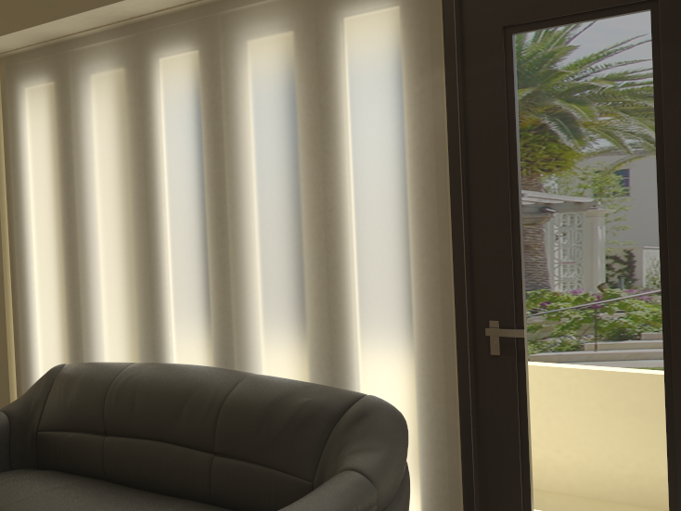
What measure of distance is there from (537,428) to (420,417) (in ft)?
1.50

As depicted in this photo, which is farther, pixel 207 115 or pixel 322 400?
pixel 207 115

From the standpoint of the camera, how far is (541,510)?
311cm

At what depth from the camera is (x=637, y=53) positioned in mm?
2816

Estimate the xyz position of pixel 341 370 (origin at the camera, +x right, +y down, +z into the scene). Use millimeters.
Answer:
(5, 487, 3495)

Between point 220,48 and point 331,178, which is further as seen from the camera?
point 220,48

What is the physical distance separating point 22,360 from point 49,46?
181 centimetres

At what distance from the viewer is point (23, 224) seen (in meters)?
4.70

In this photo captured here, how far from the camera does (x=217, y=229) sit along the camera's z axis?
12.6 feet

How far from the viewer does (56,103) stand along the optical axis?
4.47 metres

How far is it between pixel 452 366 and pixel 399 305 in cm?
32

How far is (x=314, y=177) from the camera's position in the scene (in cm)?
351

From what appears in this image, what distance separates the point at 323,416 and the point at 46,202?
230 cm

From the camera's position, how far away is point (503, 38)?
3.05 meters

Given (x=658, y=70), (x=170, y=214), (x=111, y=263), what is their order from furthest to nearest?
(x=111, y=263), (x=170, y=214), (x=658, y=70)

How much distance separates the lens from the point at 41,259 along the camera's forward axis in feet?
15.2

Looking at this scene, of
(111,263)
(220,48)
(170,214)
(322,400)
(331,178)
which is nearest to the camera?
(322,400)

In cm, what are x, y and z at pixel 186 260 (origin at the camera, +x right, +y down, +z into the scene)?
(-75, 2, 397)

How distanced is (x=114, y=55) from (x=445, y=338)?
2288 mm

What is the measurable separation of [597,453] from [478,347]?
22.1 inches

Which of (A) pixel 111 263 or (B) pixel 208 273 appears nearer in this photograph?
(B) pixel 208 273

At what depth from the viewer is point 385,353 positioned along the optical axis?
11.0ft

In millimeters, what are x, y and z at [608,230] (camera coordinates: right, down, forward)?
(937, -88, 2911)
